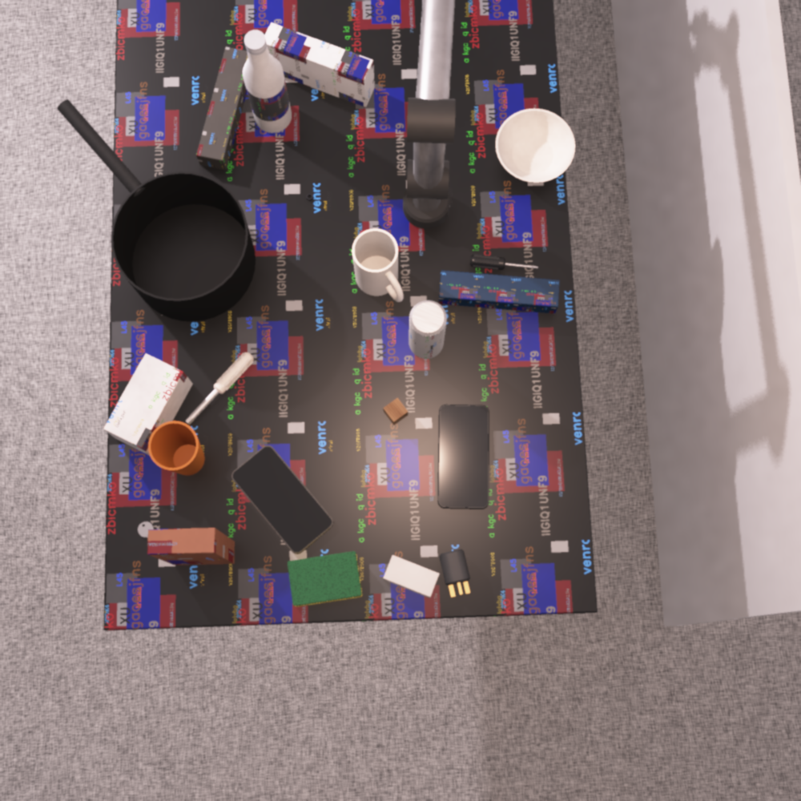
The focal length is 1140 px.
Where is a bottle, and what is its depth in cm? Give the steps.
Position in the image: (265, 85)
Edge pixels: (245, 86), (283, 76)
Span in the image = √((283 − 245)² + (86 − 76)²) = 39 px
Real span ≈ 5.8 cm
Depth = focal length × real span ÷ span in the image = 1140 × 5.8 ÷ 39 = 169.5 cm
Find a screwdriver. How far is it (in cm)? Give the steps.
Position in the image: (224, 382)
Edge pixels: (187, 422), (250, 354)
Span in the image = √((250 − 187)² + (422 − 354)²) = 93 px
Real span ≈ 13.9 cm
Depth = focal length × real span ÷ span in the image = 1140 × 13.9 ÷ 93 = 170.4 cm
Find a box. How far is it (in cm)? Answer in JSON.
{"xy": [322, 65], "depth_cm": 175.7}
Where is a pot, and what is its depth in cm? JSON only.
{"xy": [176, 236], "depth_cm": 178.6}
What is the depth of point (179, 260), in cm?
177.7
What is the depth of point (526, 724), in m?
2.38
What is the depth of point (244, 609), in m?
1.66
